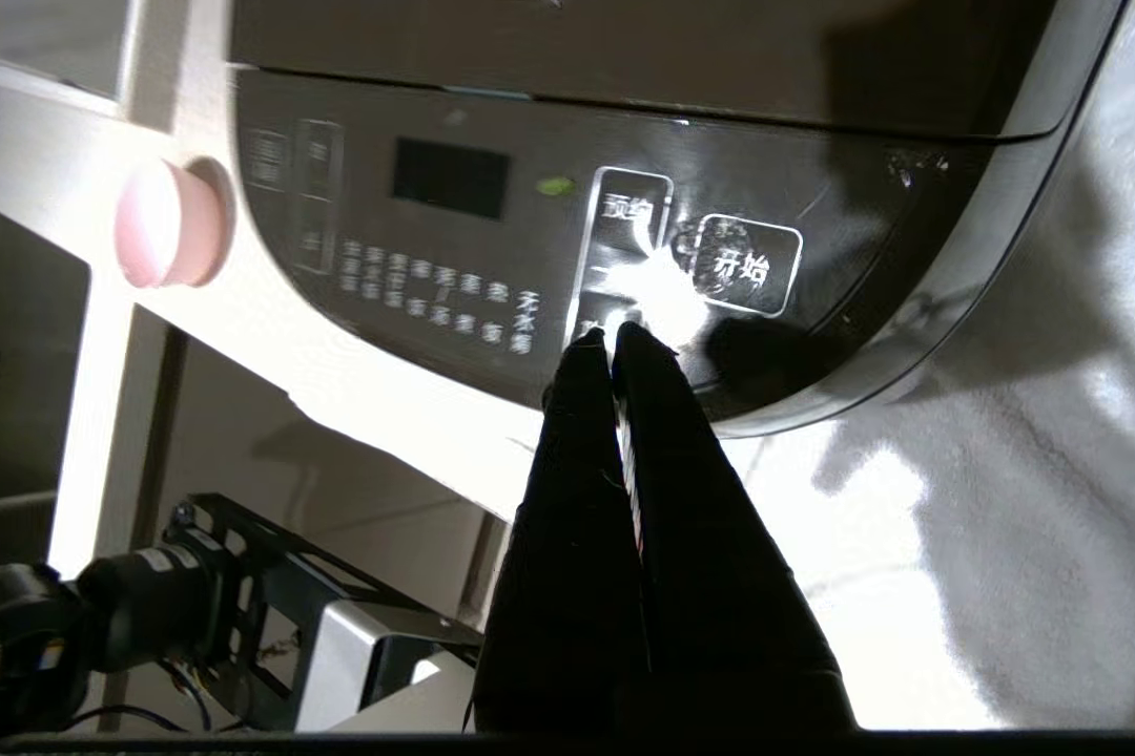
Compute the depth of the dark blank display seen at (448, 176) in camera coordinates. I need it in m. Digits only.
0.176
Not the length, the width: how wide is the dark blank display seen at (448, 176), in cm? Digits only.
1.5
